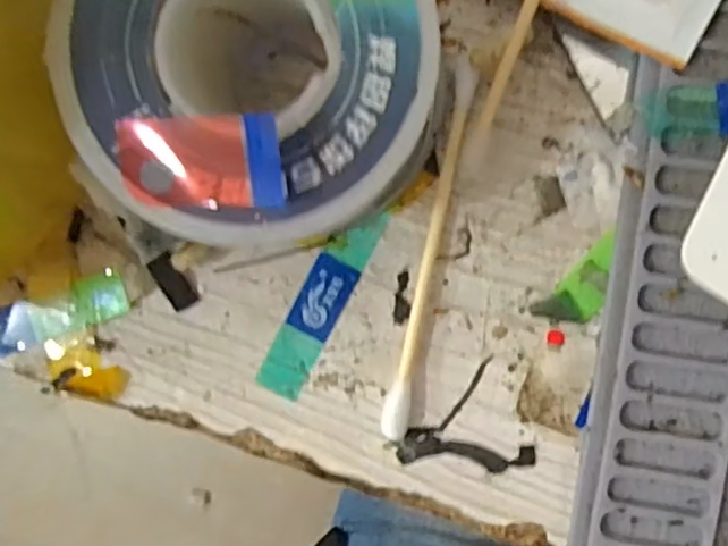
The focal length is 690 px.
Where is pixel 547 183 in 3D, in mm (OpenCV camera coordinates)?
(33, -16, 120)

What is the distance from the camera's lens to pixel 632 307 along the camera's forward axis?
11.2 centimetres

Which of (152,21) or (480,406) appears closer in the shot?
(152,21)

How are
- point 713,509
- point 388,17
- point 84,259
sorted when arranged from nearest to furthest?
point 388,17 < point 713,509 < point 84,259

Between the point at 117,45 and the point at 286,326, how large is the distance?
0.182ft

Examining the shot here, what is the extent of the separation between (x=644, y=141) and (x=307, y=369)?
0.071 metres

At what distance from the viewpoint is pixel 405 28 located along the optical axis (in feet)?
0.304

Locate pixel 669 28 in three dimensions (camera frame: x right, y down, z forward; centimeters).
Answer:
(5.0, -4.0, 10.8)

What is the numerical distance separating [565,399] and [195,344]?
68mm

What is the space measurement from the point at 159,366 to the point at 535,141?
0.081 metres

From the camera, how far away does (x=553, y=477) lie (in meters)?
0.123

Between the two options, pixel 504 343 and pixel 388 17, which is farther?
pixel 504 343

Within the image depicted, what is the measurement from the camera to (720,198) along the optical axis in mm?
97

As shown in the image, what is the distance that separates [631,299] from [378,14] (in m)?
0.061

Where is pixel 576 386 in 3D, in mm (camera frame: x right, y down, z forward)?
(38, 20, 122)

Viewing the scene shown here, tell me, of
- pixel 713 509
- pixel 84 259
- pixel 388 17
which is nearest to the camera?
pixel 388 17

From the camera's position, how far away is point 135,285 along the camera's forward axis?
13.2 centimetres

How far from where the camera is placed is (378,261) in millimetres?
127

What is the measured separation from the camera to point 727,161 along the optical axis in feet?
0.317

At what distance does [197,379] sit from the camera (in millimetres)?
132

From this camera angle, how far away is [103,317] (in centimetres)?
13.5

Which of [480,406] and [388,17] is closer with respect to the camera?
[388,17]
